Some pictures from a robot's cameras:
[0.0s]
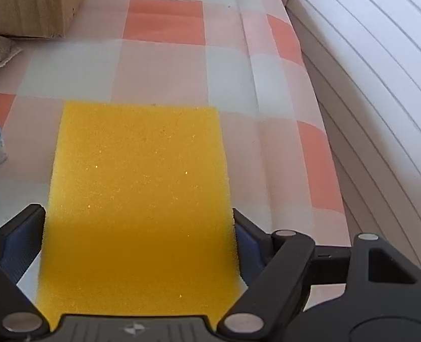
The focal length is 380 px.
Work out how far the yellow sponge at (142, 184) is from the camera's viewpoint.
132 millimetres
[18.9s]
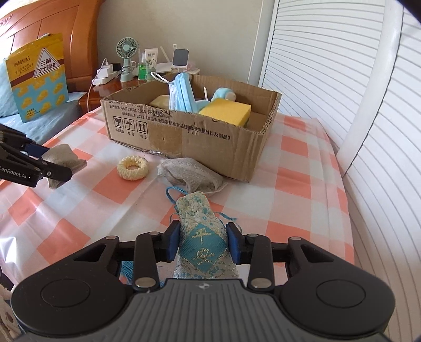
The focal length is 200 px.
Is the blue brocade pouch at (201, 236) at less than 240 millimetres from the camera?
Yep
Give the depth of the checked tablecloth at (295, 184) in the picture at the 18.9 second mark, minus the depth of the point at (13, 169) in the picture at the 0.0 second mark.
100 millimetres
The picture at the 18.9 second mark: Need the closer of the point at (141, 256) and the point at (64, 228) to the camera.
The point at (141, 256)
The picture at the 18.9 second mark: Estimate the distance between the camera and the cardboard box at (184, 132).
234 millimetres
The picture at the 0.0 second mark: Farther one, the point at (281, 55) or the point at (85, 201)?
The point at (281, 55)
